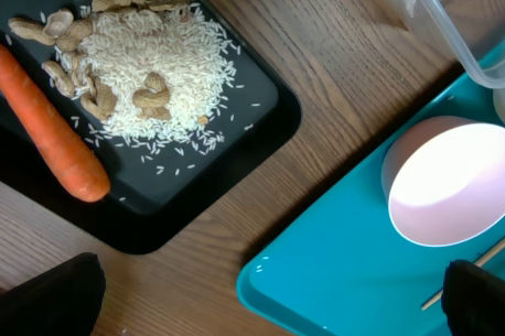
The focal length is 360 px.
[request] Is the black tray near column 250, row 136 on the left or right of the gripper as seen in the photo?
[reply] Left.
[request] Fingertips to the carrot near column 40, row 114: how far?
[reply] 23 cm.
